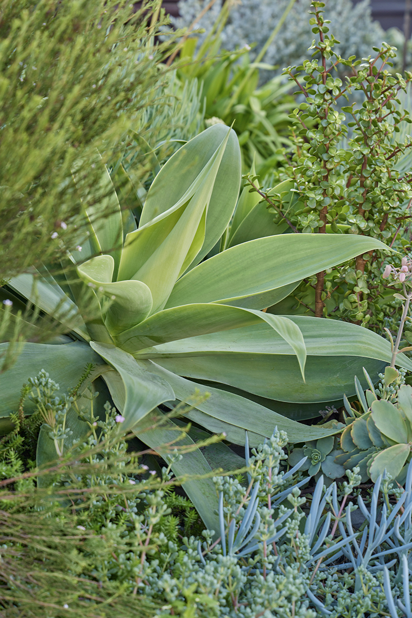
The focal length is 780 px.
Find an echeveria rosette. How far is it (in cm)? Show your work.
Position in the image: (319, 458)
Edge pixels: (292, 451), (344, 468)
Apparent span = √((344 - 292)² + (468 - 451)²) = 55 px
Actual span ≈ 9.3 cm
Depth = focal length × actual span / apparent span = 780 × 9.3 / 55 = 131.9 cm
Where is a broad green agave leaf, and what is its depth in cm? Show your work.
Position in the image: (265, 267)
Edge pixels: (170, 294), (380, 241)
Apparent span = √((380 - 170)² + (294 - 241)²) = 217 px
Actual span ≈ 39.7 cm
Depth = focal length × actual span / apparent span = 780 × 39.7 / 217 = 142.7 cm
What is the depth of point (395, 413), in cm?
126.4
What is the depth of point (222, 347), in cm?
140.3
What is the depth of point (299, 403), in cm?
147.1
